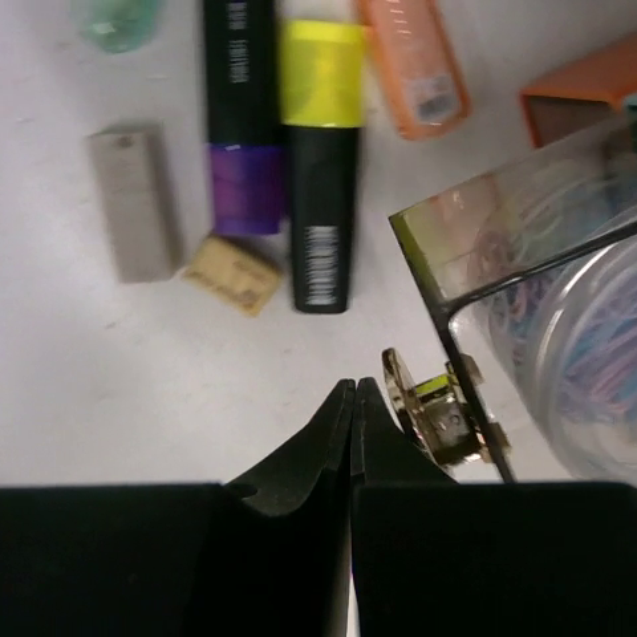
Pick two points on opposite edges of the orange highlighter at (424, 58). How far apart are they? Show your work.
Physical span ≈ 2.6 cm
Edge pixels: (379, 74), (451, 49)
Apparent span = √((451 - 379)² + (74 - 49)²) = 76 px
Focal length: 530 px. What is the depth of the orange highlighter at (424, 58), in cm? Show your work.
Depth = focal length · physical span / apparent span = 530 · 2.6 / 76 = 18.1 cm
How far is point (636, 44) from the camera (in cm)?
17.3
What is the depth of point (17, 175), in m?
0.19
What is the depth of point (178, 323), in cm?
22.2
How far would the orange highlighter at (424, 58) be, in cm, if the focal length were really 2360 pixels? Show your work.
Depth = focal length · physical span / apparent span = 2360 · 2.6 / 76 = 80.7 cm
